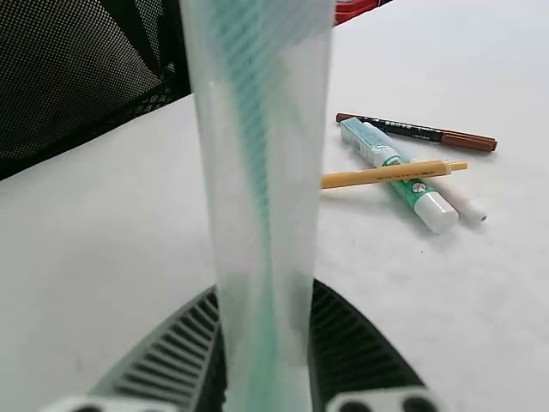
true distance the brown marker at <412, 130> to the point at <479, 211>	0.111m
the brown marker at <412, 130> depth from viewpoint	0.342m
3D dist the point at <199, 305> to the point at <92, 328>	0.135m
